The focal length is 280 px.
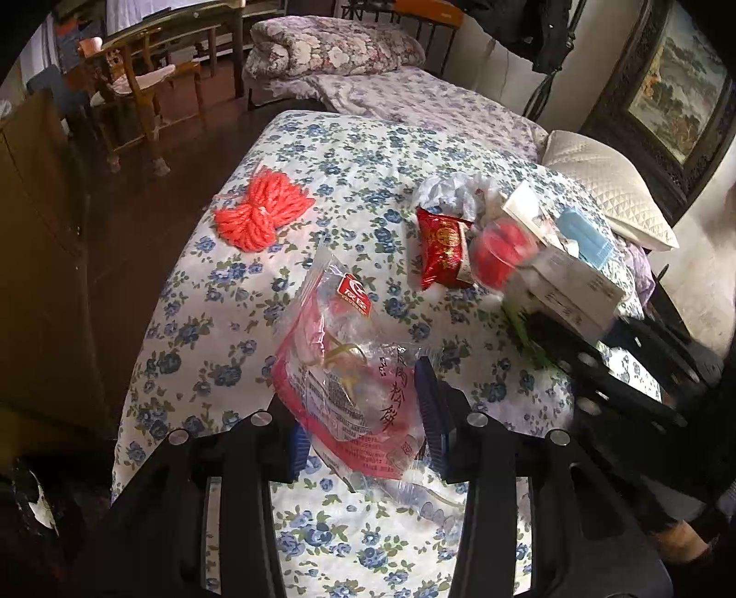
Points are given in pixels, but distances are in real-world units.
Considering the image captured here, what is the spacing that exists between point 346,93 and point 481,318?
89.6 centimetres

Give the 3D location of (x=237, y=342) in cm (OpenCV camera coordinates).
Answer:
(-7.9, 2.8, 15.7)

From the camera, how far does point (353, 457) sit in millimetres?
96

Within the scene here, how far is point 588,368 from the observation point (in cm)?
9.8

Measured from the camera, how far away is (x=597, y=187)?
1.484 ft

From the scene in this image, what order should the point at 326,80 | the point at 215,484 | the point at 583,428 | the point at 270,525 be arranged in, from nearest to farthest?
the point at 270,525, the point at 583,428, the point at 215,484, the point at 326,80

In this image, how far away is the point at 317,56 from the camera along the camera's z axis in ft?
2.588

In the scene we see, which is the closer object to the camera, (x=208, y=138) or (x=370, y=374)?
(x=370, y=374)

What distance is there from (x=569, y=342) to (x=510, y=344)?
0.066 metres

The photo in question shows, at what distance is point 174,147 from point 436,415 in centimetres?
158.7

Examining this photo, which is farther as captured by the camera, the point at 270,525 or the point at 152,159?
the point at 152,159

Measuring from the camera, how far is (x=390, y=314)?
180 mm

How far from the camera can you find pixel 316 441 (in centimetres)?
9.1

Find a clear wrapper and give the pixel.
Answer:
(350, 368)

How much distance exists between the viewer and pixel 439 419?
3.01 inches

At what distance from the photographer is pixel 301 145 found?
263 mm

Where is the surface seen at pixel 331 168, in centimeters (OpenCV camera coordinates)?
(-3.5, -12.0, 24.9)

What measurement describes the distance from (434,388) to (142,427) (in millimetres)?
167
